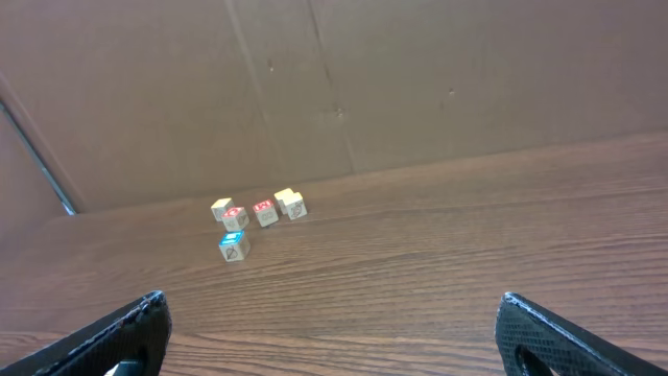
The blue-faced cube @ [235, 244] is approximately 1.6 in in width.
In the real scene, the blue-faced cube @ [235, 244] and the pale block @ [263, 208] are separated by 3.6 in, point to point.
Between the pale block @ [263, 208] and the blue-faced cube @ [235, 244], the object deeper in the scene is the pale block.
